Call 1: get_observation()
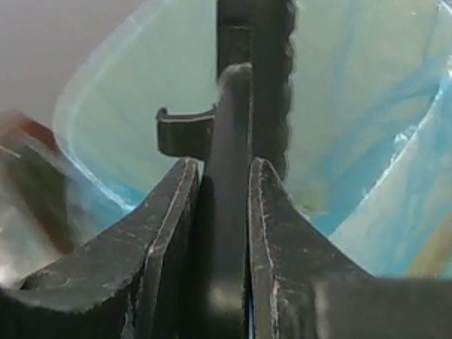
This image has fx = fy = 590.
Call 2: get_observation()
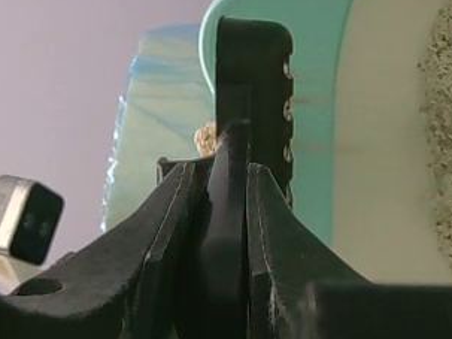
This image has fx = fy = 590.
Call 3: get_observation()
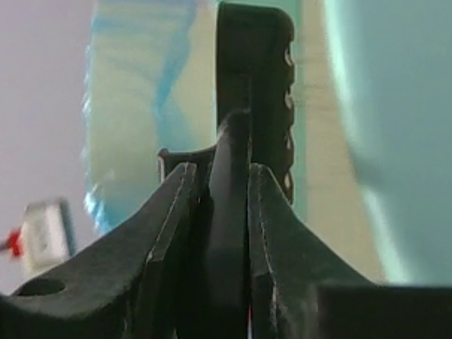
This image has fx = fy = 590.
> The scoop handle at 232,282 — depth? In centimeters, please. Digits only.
11.2
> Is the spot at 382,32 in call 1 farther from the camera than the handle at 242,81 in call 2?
Yes
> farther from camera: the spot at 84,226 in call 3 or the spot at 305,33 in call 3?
spot at 84,226 in call 3
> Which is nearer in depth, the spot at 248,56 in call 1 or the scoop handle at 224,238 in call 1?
scoop handle at 224,238 in call 1
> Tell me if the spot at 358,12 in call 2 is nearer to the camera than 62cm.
Yes
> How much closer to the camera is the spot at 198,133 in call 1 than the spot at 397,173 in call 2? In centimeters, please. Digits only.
15.8
